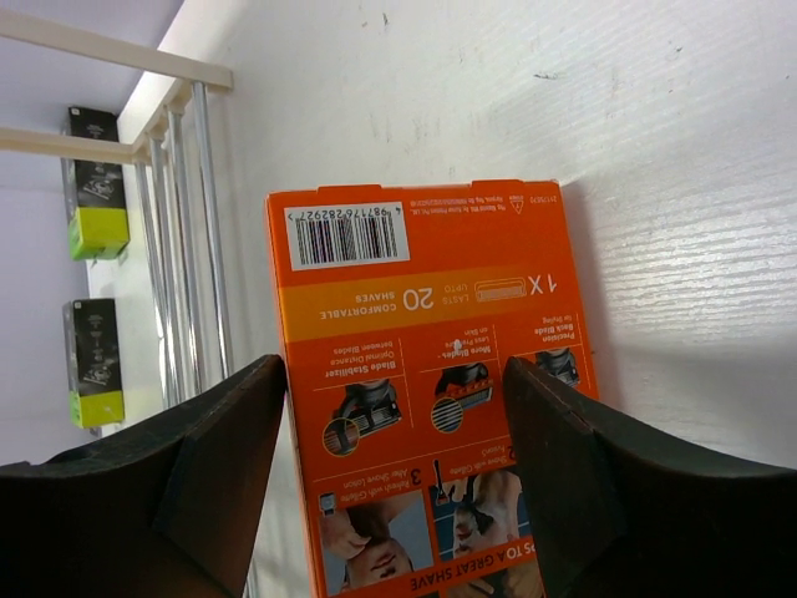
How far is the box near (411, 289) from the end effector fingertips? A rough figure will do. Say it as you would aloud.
One inch.
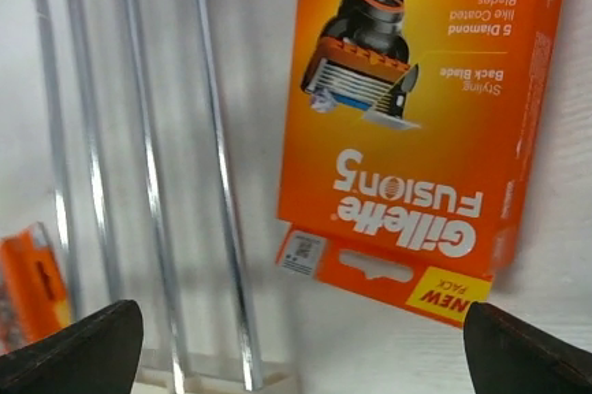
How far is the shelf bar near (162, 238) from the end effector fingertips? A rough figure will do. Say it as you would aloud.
Eight inches.
